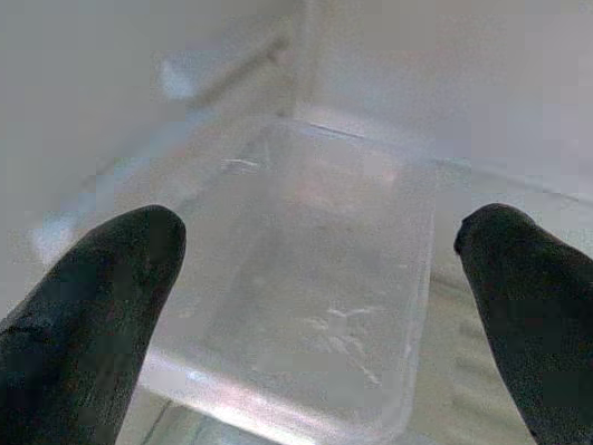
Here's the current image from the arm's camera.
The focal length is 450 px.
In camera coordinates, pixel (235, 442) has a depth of 30.3 centimetres.
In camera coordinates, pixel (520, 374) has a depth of 7.8 centimetres.
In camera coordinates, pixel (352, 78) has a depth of 32.0 centimetres.
